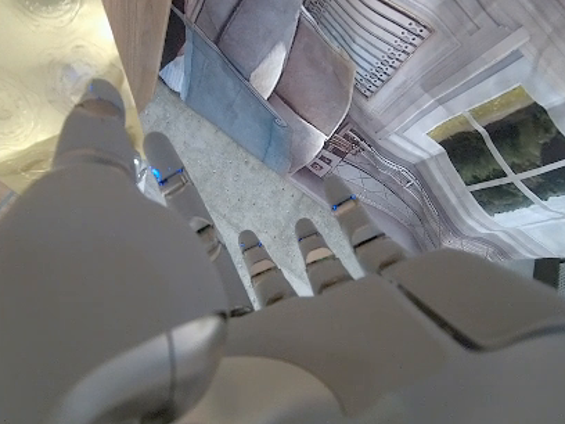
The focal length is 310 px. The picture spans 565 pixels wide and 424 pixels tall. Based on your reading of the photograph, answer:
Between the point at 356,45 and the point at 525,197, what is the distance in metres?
0.354

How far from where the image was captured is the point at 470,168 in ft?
1.996

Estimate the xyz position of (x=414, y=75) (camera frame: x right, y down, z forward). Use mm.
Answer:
(203, -199, 542)

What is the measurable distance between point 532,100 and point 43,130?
56.1 centimetres

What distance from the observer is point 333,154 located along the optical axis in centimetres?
76.9

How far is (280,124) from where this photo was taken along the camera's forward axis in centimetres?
72.6

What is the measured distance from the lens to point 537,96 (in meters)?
0.465

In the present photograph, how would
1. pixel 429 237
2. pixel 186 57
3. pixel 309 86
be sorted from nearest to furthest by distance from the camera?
pixel 309 86
pixel 186 57
pixel 429 237

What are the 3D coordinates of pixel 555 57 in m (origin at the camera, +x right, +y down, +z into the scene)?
(0.311, -0.164, 0.426)

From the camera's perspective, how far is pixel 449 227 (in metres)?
0.734

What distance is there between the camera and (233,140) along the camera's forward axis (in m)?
0.880

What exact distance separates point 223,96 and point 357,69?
326 millimetres

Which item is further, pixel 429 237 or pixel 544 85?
pixel 429 237

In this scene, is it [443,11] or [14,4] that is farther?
[443,11]

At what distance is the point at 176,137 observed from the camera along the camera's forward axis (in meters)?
0.835

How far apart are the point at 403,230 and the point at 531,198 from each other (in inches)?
12.38

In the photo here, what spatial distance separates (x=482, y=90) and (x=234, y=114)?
1.627 feet

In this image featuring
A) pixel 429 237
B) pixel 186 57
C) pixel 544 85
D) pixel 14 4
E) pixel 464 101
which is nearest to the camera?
pixel 14 4

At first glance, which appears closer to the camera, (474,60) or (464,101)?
(474,60)

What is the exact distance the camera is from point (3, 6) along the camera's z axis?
11.1 cm

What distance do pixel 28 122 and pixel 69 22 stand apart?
0.160 feet

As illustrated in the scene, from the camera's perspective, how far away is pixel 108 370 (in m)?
0.038

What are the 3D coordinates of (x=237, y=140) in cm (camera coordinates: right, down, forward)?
(-13.3, -18.4, 86.5)
